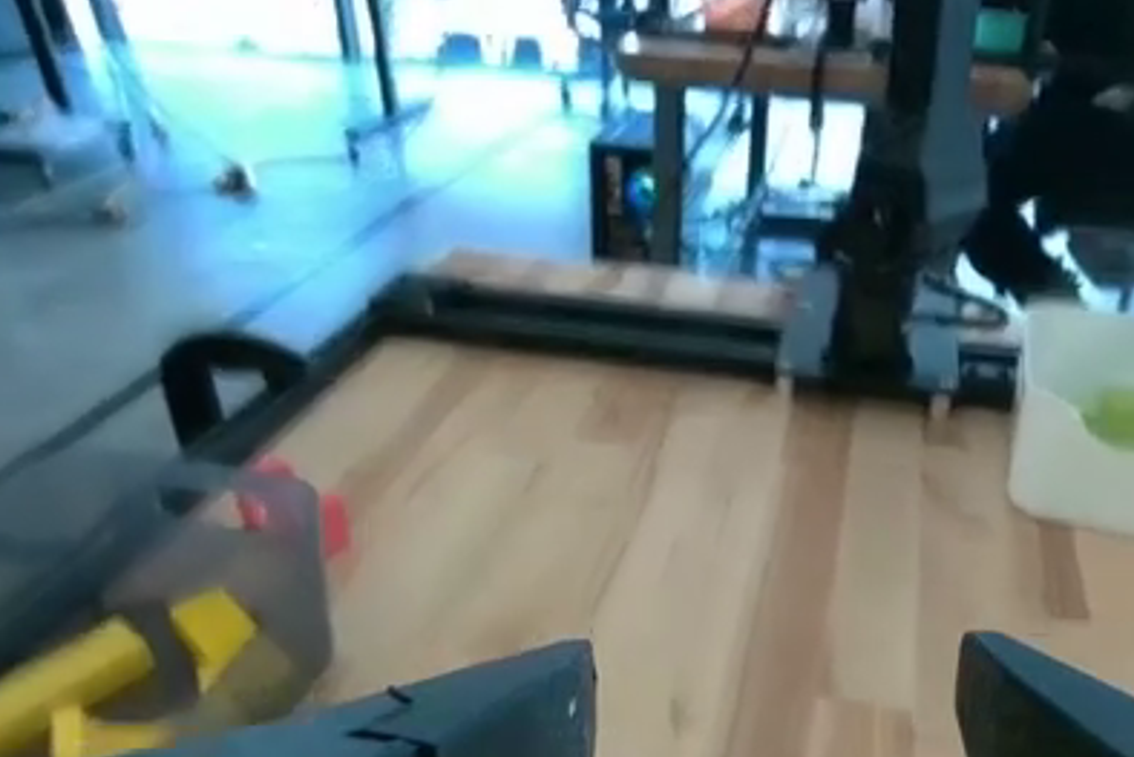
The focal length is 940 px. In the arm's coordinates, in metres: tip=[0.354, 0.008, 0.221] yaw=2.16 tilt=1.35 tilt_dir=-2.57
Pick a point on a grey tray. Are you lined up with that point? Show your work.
Grey tray: pixel (122, 637)
Going straight down, the gripper lands: below the image
Offset right in the image ≈ -0.254 m
Offset up in the image ≈ 0.236 m
Image right, in the arm's axes = (cos(yaw), sin(yaw)) = (cos(2.16), sin(2.16)) = (-0.556, 0.831)
Image up, in the arm's axes = (-sin(yaw), cos(yaw)) = (-0.831, -0.556)
Move = offset right × image right + offset up × image up = -0.254 × (-0.556, 0.831) + 0.236 × (-0.831, -0.556) = (-0.055, -0.342) m
Goal = tip + move = (0.354, 0.008) + (-0.055, -0.342) = (0.299, -0.334) m
Length of the move = √((-0.055)² + (-0.342)²) = 0.346 m
Lined up (within 0.02 m)? 0.346 ≥ 0.02, so no
